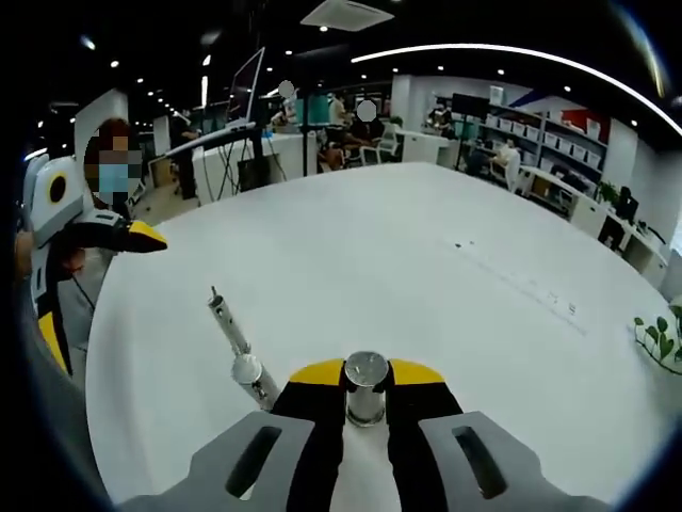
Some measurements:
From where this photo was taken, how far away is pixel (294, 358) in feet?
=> 0.6 ft
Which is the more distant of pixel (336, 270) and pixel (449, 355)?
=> Pixel (336, 270)
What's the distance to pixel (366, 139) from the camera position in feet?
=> 7.4 ft
